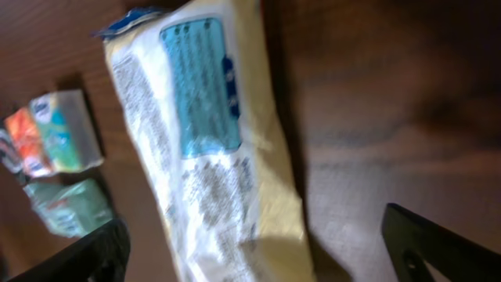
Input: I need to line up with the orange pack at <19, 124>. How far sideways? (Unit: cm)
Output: It comes to 23.9 centimetres to the left.
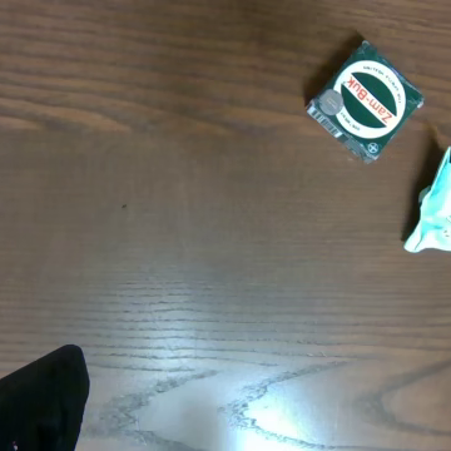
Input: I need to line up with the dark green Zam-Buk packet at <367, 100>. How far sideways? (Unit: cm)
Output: It comes to 6.4 centimetres to the right.
